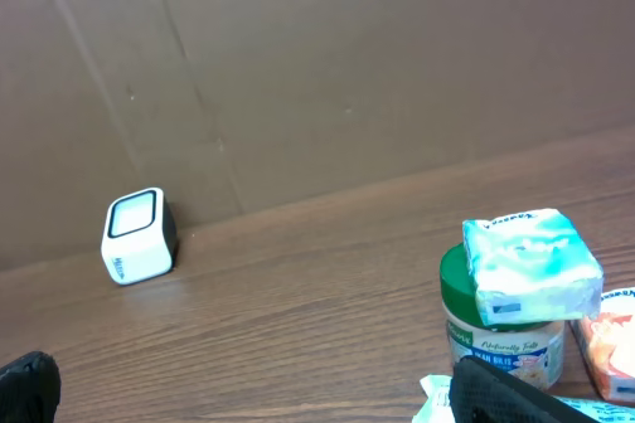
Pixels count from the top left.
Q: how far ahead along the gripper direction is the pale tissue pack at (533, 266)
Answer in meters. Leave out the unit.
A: 0.102
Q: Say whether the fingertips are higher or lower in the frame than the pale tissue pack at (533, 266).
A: lower
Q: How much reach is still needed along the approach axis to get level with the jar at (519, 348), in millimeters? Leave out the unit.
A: 99
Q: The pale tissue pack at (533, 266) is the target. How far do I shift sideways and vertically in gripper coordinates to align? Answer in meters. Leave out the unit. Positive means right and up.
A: (0.135, -0.030)
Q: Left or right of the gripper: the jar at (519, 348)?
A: right
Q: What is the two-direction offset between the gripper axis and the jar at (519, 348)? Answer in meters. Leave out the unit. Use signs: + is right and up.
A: (0.140, -0.079)
